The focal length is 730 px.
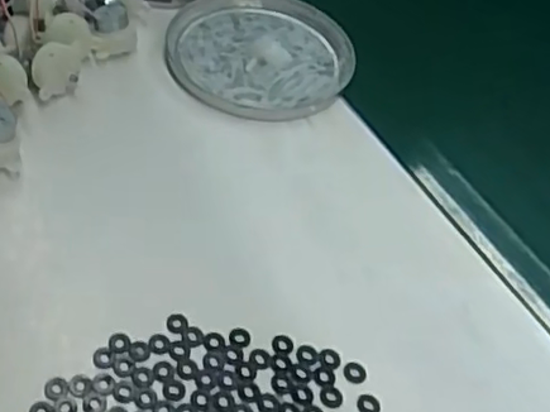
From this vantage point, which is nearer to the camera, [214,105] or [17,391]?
[17,391]

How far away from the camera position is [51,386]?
1.081 ft

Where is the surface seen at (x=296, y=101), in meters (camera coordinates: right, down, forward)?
(0.014, -0.070, 0.489)

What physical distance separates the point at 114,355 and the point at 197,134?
0.17m

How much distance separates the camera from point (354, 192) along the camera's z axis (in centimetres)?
44.2

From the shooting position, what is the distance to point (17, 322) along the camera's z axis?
350mm

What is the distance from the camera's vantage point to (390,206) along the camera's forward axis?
0.44 metres

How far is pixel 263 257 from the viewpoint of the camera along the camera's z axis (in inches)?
15.95

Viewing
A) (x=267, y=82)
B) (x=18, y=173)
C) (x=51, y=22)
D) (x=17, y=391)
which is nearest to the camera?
(x=17, y=391)

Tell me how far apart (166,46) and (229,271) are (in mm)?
176

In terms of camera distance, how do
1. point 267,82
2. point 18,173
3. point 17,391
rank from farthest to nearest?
point 267,82
point 18,173
point 17,391

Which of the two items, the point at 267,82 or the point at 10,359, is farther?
the point at 267,82

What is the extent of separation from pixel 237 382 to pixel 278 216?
0.11 meters

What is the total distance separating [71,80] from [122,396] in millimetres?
208

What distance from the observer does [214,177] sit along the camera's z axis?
444 millimetres

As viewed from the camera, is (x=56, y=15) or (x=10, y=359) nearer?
(x=10, y=359)

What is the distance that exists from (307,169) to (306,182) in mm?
10

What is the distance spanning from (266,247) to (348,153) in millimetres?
92

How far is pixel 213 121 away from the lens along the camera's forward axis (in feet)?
1.53

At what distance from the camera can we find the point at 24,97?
0.43 meters

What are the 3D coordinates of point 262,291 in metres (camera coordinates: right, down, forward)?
(-0.008, 0.044, 0.389)

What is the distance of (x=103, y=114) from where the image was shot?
0.46 m

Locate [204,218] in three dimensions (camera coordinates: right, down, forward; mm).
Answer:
(-42, 7, 426)
